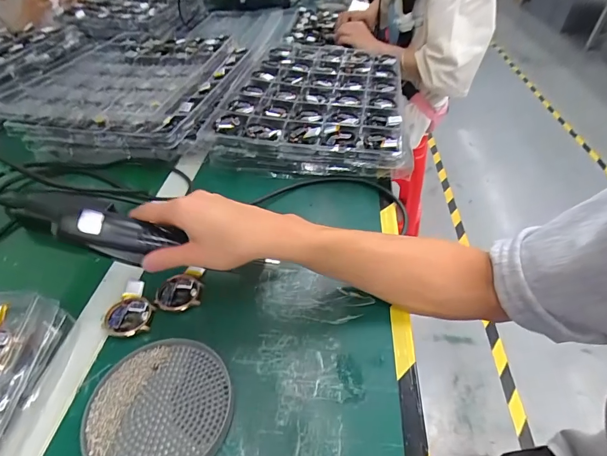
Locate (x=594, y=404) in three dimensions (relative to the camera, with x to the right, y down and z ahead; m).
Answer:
(0.786, 0.475, 0.959)

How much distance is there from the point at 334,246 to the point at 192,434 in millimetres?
192

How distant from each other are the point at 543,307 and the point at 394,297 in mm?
131

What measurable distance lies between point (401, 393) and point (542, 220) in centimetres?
201.9

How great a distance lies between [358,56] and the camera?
2.517 ft

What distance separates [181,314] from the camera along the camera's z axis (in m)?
0.370

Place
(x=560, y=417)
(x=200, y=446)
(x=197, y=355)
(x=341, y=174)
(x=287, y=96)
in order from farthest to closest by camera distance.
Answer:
(x=560, y=417)
(x=287, y=96)
(x=341, y=174)
(x=197, y=355)
(x=200, y=446)

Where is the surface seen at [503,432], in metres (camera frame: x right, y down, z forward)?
(0.545, 0.557, 0.968)

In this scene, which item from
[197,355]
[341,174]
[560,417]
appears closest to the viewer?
[197,355]

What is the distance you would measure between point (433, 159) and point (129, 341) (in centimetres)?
184.7

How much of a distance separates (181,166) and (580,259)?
0.532m

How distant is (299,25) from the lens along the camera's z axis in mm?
1100

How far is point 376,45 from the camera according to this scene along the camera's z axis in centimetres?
91.0

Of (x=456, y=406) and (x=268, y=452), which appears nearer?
(x=268, y=452)

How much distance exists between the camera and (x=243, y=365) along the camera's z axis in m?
0.329

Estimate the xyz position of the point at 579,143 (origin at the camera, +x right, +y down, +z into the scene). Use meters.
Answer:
(1.577, -0.480, 2.030)

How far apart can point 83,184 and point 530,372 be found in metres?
1.207

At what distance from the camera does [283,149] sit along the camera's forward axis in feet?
1.695

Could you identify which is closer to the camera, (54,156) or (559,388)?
(54,156)

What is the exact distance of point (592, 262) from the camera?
28.0 centimetres

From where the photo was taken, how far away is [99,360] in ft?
1.101

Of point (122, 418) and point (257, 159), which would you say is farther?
point (257, 159)

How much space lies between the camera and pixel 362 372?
326 millimetres
